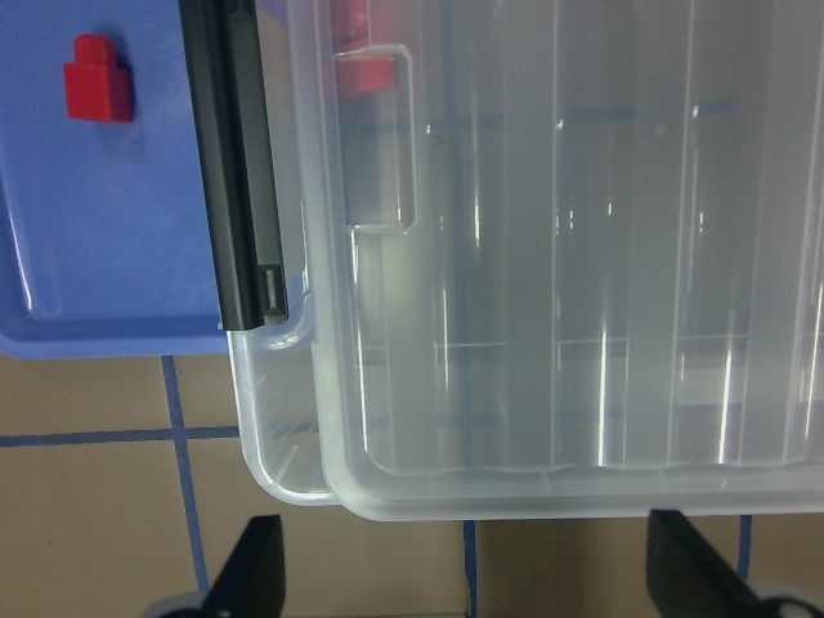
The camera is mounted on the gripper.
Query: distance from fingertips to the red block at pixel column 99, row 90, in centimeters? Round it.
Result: 40
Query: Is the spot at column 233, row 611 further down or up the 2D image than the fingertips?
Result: down
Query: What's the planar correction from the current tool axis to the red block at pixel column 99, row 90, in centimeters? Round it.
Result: left 23, then up 18
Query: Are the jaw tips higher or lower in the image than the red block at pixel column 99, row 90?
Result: lower
